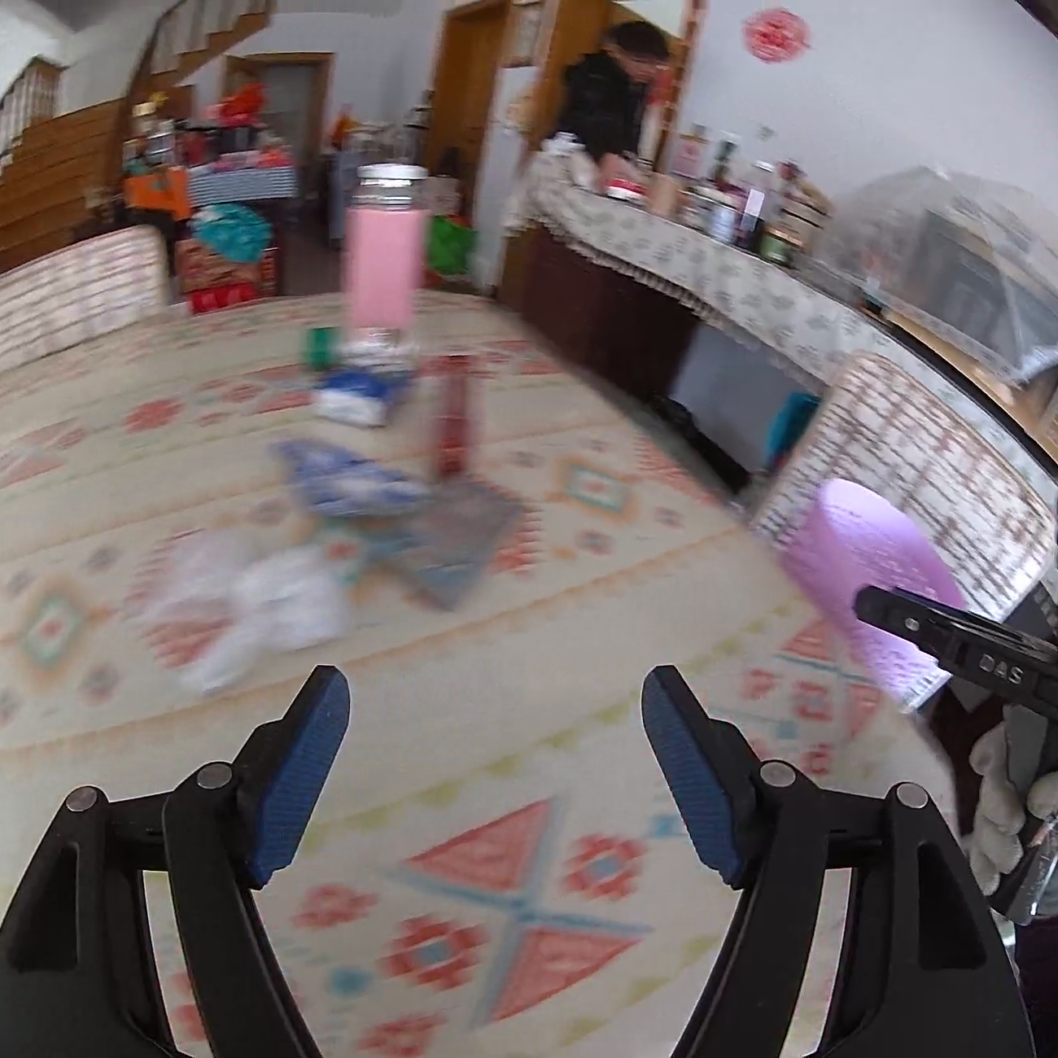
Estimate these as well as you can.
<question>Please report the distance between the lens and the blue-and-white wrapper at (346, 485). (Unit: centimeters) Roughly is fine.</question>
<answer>26</answer>
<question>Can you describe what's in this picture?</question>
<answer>Black gripper jaws with blue pads reach over a patterned tablecloth scattered with wrappers, crumpled plastic and a pink bottle, while a person in dark clothes stands by a cluttered counter in the background.</answer>
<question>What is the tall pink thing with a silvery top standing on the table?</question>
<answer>It looks like a pink bottle or thermos.</answer>
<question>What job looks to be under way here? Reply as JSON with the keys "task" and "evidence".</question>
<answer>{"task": "apparently clearing litter off a table", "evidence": "crumpled plastic and wrappers lie on the table, a purple bin is held at its edge, and grippers are in view"}</answer>
